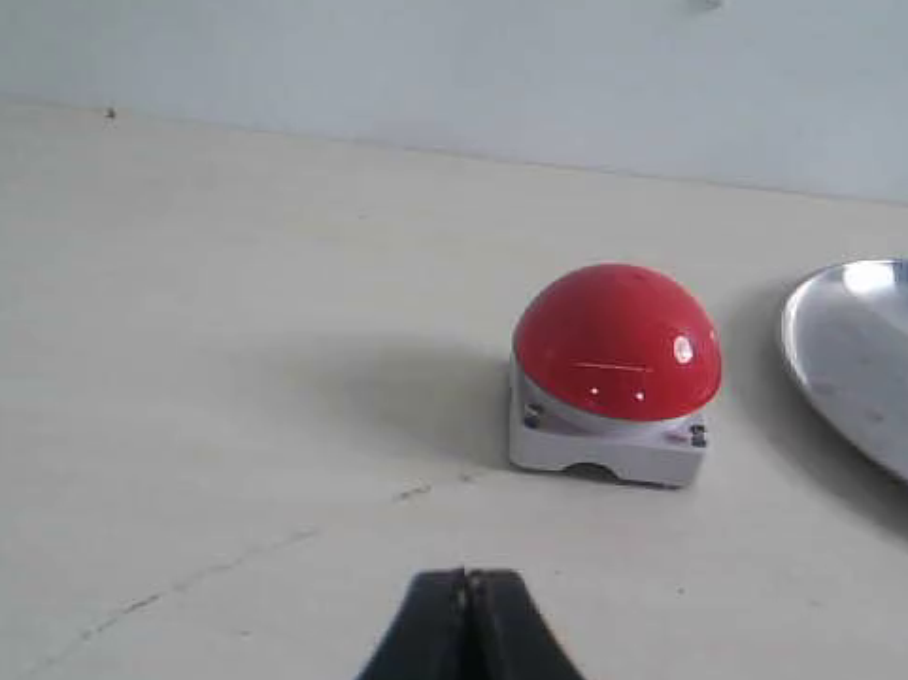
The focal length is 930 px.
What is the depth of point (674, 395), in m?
0.38
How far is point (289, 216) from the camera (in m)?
0.58
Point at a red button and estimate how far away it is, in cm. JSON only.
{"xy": [616, 344], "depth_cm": 38.0}
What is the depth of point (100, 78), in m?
0.66
